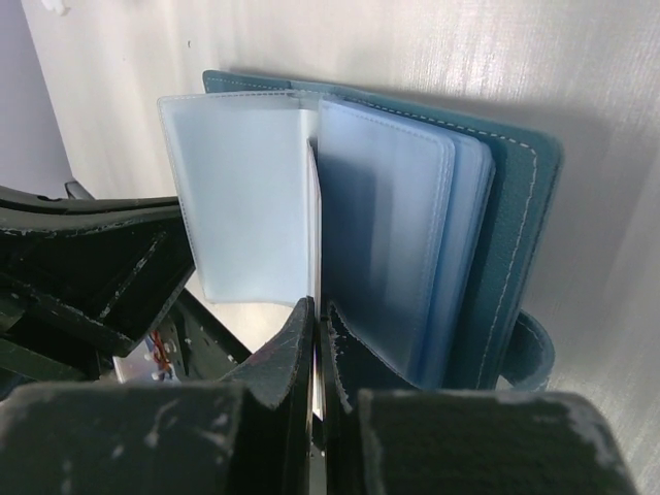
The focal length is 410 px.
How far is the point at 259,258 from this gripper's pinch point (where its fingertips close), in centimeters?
4.5

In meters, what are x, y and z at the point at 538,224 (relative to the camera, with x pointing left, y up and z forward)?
(-0.047, 0.006, 0.090)

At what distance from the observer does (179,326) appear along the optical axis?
1.175ft

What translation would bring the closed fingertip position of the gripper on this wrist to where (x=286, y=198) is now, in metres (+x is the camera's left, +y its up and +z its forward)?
(0.014, 0.041, 0.014)

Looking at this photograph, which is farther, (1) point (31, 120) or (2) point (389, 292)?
(1) point (31, 120)

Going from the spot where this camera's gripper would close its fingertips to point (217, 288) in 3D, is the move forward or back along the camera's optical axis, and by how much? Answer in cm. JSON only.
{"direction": "forward", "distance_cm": 4.3}

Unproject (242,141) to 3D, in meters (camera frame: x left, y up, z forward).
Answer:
(0.033, 0.041, 0.151)

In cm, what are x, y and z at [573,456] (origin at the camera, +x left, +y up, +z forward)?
(-1.9, -1.6, 3.1)

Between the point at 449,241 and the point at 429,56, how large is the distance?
49 mm

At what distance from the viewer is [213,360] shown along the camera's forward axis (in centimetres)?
32.6

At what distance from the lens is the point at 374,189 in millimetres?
116

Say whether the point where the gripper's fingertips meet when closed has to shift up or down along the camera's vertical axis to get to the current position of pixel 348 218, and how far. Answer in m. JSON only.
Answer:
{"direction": "up", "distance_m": 0.031}

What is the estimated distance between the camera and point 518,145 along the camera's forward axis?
0.088m

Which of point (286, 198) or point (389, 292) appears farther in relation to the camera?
point (286, 198)

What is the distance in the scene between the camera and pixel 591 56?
8.0 cm

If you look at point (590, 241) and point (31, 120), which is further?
point (31, 120)

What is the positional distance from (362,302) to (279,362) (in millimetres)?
52

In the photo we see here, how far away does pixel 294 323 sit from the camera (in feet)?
0.372

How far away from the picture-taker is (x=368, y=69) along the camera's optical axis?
0.401ft

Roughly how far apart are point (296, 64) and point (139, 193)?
24.8cm

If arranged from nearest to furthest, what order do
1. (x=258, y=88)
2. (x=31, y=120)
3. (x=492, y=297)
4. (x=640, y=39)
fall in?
(x=640, y=39), (x=492, y=297), (x=258, y=88), (x=31, y=120)

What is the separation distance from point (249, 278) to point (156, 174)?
0.515 ft

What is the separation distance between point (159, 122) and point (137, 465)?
0.270 metres

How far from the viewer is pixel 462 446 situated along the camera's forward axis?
0.102ft

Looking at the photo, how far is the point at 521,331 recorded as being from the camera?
105mm

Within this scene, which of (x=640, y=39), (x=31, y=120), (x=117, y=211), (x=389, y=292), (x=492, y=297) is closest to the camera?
(x=640, y=39)

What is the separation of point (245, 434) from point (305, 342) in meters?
0.069
